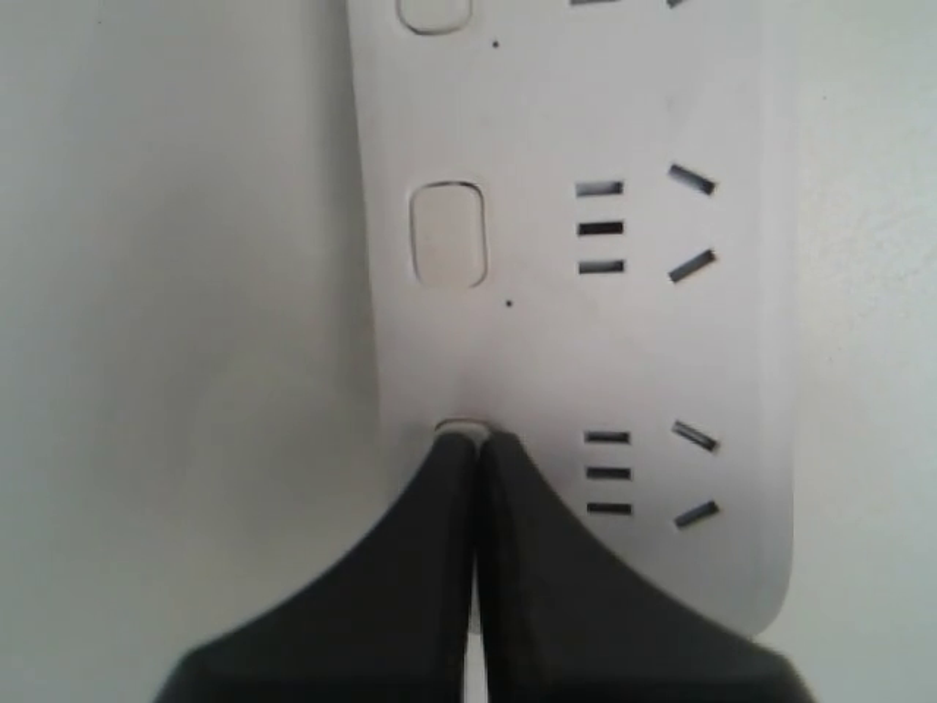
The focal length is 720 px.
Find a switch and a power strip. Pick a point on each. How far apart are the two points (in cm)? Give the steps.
Switch: at (447, 211), depth ≈ 12.1 cm
Power strip: at (577, 160), depth ≈ 11.6 cm
Offset across the image ≈ 2.2 cm
Depth offset = 12.1 - 11.6 = 0.5 cm
Distance = √(offset across the image² + depth offset²) = √(2.2² + 0.5²) = 2.3 cm
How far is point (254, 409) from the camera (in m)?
0.17
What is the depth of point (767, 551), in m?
0.12
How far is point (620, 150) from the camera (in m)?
0.12
